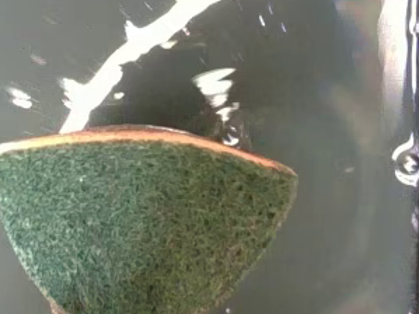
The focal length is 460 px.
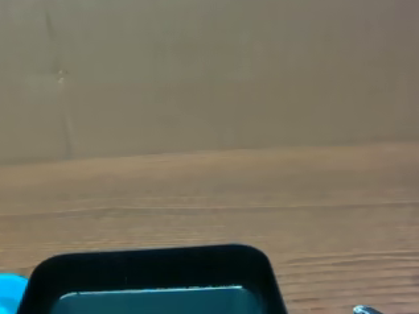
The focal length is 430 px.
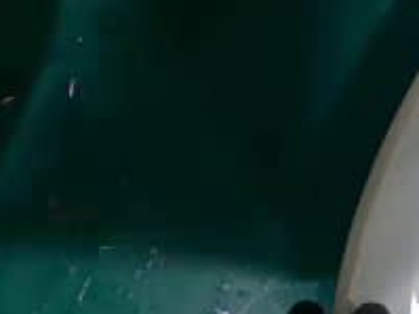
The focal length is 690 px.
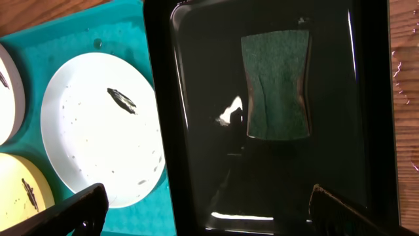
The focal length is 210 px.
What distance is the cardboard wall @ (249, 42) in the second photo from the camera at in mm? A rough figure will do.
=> Approximately 591 mm.
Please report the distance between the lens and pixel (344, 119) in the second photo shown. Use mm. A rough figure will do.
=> About 646 mm.
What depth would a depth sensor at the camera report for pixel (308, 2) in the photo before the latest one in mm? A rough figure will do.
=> Somewhere near 93 mm.
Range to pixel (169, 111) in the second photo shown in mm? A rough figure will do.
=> It's 618 mm away.
